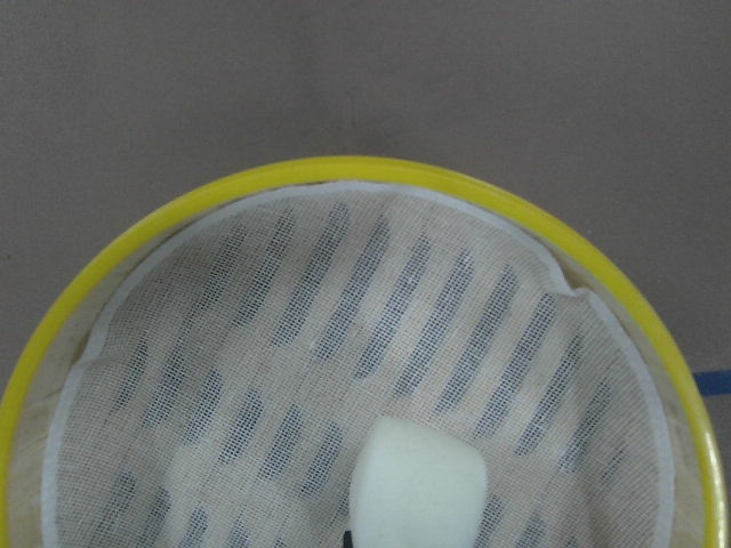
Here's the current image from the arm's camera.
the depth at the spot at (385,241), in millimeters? 182 mm
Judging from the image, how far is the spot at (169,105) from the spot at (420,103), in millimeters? 100 mm
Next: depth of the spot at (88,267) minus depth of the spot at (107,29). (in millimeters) -53 mm
